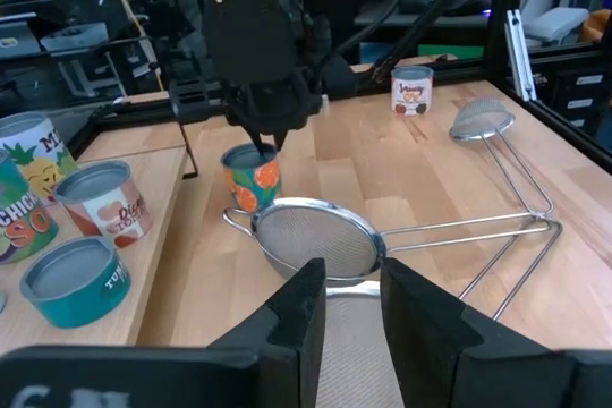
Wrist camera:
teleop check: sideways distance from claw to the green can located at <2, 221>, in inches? 11.1 in to the left
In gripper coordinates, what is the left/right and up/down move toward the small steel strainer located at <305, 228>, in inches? 0.8 in to the left, 2.7 in down
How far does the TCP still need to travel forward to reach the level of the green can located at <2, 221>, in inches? 7.5 in
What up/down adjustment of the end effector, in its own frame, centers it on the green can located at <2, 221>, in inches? 2.4 in down
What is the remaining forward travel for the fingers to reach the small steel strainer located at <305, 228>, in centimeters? 19.2 cm
